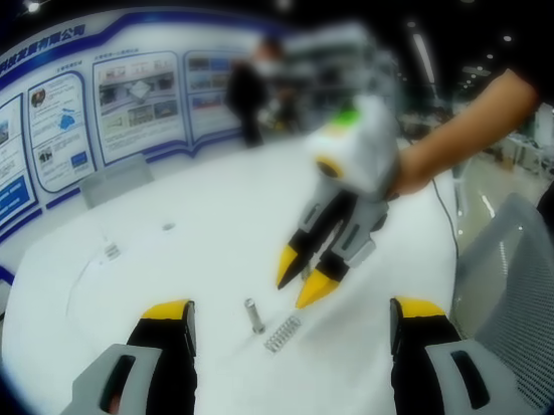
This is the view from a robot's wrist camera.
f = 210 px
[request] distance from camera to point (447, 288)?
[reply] Around 228 mm.
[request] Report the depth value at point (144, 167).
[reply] Around 1023 mm.
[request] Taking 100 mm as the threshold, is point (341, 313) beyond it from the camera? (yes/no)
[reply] Yes.
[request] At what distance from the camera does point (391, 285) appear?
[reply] Around 268 mm.
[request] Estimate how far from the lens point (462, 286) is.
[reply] Around 233 mm.
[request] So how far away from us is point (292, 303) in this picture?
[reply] Around 273 mm.
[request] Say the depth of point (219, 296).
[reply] Around 294 mm.
